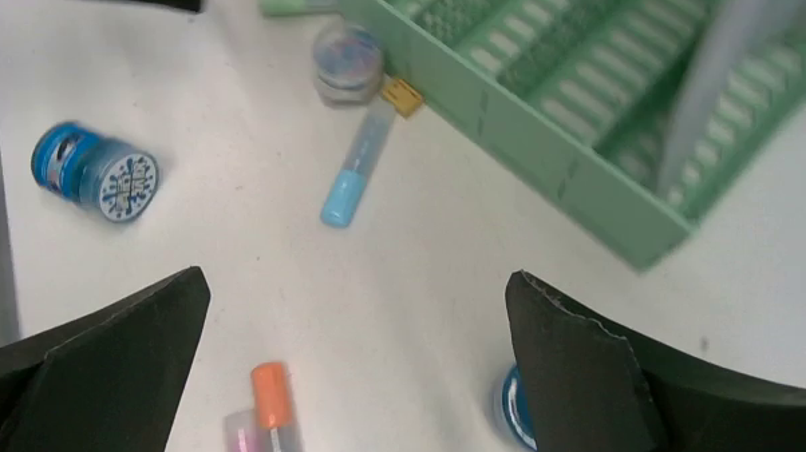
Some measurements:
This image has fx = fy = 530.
Is the jar @ [514, 405] right of the gripper or left of it?
right

Need depth of the jar @ [514, 405] from the camera. I need it in cm. Number only.
32.8

